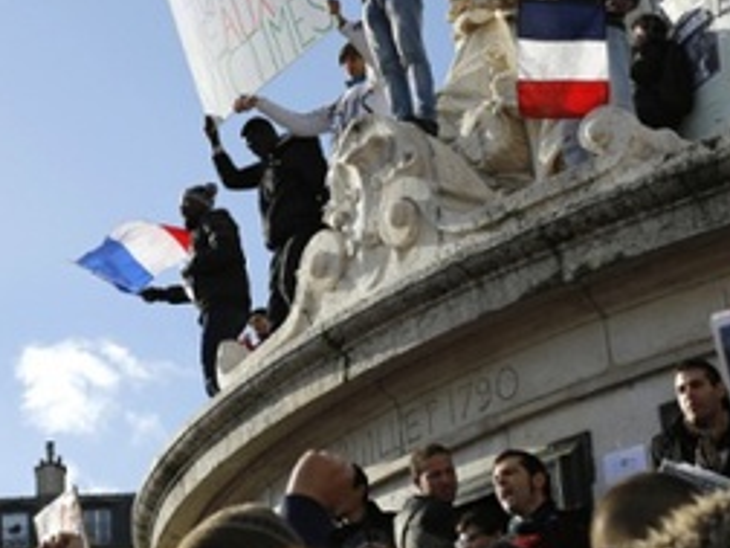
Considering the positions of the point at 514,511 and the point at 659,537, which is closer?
the point at 659,537

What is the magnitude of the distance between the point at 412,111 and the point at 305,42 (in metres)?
1.98

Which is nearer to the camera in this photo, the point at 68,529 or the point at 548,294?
the point at 68,529

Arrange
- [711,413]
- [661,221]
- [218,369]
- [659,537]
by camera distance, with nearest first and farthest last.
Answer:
[659,537] → [711,413] → [661,221] → [218,369]

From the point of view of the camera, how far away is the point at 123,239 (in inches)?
788

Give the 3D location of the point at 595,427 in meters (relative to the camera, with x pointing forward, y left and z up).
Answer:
(10.14, -1.16, -0.77)

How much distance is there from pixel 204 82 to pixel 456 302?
637 cm

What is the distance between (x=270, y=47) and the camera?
615 inches

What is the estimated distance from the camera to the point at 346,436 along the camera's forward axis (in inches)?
475

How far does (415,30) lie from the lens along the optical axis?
530 inches

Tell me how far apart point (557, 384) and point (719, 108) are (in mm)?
2449

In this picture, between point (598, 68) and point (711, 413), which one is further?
point (598, 68)

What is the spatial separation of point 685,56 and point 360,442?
3.11 metres

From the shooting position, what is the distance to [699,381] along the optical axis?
6.82 m

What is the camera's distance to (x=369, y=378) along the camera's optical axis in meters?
11.5

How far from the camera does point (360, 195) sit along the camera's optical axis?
12.3 m

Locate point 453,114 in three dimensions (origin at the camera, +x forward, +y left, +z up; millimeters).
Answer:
(13794, -610, 1099)

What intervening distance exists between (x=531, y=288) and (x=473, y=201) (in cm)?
195

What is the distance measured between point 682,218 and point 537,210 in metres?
0.95

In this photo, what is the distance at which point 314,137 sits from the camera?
48.5 feet

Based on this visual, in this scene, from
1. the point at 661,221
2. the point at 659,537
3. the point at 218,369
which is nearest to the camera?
the point at 659,537

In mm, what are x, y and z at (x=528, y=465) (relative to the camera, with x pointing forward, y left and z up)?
(7018, -572, -666)

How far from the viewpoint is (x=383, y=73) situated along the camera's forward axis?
1370 centimetres
